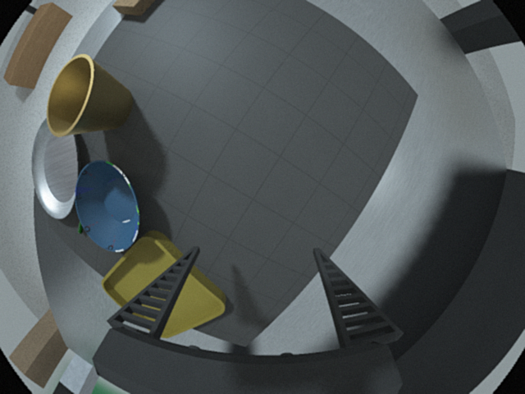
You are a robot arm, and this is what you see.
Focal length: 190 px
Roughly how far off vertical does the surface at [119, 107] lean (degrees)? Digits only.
8
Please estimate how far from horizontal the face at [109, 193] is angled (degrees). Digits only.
0
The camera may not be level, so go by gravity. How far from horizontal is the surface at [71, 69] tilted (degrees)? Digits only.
82
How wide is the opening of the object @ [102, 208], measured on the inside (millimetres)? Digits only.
96
